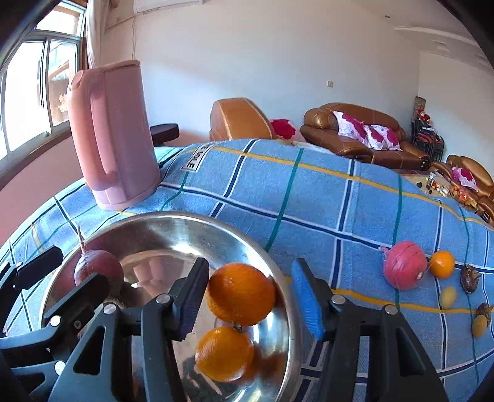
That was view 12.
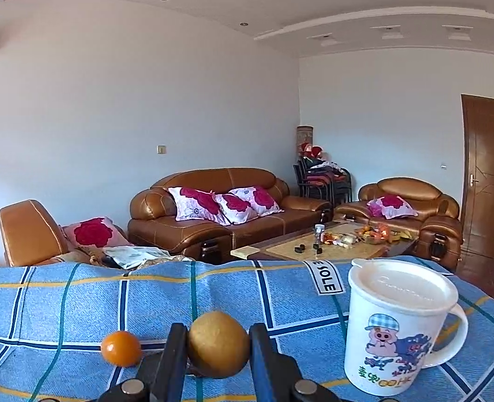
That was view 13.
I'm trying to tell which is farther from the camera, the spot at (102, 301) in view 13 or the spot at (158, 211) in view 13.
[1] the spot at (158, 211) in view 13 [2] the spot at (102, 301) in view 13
[1] the spot at (158, 211) in view 13
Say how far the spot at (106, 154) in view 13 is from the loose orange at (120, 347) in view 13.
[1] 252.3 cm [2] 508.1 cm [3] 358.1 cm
[1] 252.3 cm
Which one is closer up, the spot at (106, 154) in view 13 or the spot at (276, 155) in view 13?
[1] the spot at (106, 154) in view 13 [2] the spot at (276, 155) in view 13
[1] the spot at (106, 154) in view 13
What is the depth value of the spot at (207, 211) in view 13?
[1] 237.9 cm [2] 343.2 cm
[1] 237.9 cm
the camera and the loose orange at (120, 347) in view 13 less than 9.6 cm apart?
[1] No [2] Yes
[1] No
